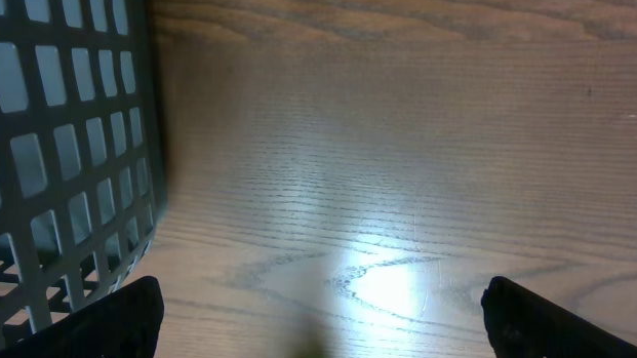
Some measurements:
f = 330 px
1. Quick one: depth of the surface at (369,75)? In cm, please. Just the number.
25.5
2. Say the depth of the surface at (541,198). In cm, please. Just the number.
27.4
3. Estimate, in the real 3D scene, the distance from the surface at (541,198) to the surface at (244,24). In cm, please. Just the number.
27.7
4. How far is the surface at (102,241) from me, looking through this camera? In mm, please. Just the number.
192
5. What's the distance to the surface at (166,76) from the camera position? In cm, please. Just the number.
26.8
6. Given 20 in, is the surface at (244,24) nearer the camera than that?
yes
